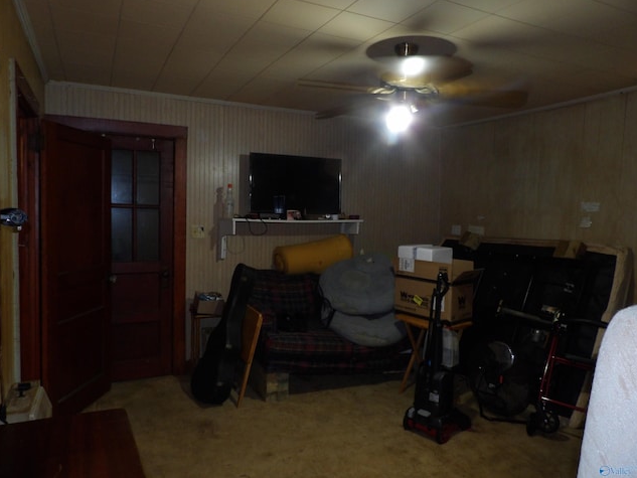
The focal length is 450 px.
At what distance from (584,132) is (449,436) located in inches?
105

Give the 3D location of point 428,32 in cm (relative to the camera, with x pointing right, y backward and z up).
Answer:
(59, -241, 110)

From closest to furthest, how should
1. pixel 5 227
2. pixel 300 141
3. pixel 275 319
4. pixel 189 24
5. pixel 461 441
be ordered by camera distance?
pixel 5 227 < pixel 189 24 < pixel 461 441 < pixel 275 319 < pixel 300 141

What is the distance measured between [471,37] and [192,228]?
270cm

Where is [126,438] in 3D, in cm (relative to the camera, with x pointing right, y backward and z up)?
(-51, -121, -53)

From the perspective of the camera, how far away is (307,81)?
336 centimetres

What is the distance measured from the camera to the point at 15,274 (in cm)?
220

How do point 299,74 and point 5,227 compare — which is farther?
point 299,74

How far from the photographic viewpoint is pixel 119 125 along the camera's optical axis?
3.71m

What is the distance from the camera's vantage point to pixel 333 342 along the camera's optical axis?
3616 millimetres

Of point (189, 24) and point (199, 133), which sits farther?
point (199, 133)

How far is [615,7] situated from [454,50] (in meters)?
0.83

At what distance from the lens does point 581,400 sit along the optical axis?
3244 mm

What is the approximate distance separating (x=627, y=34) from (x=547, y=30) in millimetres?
431

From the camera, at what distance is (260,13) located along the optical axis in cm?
221

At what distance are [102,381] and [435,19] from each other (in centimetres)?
343

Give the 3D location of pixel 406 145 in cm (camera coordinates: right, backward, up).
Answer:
(96, -496, 103)

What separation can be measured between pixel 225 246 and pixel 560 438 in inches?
118

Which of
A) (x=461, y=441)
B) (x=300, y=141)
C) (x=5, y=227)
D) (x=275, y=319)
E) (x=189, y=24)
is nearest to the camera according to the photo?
(x=5, y=227)

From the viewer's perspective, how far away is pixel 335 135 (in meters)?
4.59

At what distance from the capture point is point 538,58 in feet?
9.07

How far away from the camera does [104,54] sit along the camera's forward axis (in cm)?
288
